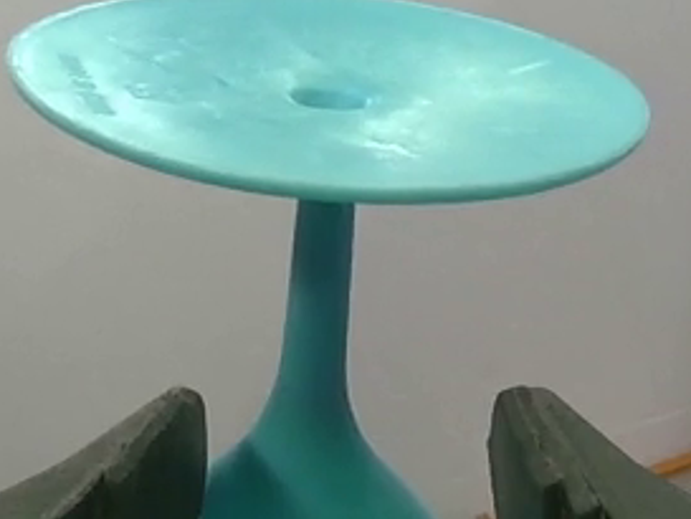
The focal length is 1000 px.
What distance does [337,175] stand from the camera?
0.318ft

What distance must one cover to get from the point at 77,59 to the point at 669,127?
0.748 meters

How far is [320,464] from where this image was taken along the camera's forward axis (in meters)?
0.148

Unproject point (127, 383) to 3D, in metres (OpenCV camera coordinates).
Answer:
(-0.179, 0.103, 0.833)

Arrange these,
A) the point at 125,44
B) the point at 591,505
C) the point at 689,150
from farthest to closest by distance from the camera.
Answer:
the point at 689,150 > the point at 125,44 > the point at 591,505

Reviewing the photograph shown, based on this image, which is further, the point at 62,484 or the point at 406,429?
the point at 406,429

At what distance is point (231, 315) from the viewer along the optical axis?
82.4 cm

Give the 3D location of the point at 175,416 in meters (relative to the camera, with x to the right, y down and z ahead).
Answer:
(-0.022, 0.021, 0.132)

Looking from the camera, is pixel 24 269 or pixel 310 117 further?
pixel 24 269

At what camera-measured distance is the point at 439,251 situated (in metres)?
0.813

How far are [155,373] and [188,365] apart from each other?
1.10 inches

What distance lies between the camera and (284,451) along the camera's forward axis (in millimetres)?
147

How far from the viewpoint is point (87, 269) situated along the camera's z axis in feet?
2.693

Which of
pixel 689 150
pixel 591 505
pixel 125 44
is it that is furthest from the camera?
pixel 689 150

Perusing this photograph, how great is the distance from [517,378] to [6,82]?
0.476 metres

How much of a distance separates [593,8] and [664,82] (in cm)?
8.2

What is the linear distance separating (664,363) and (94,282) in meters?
0.477

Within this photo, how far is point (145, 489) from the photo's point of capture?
11.4 centimetres

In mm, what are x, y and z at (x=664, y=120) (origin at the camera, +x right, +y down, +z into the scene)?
(258, -113, 795)

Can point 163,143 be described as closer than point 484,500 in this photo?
Yes

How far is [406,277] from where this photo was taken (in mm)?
817

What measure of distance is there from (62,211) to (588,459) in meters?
0.755

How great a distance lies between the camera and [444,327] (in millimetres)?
822
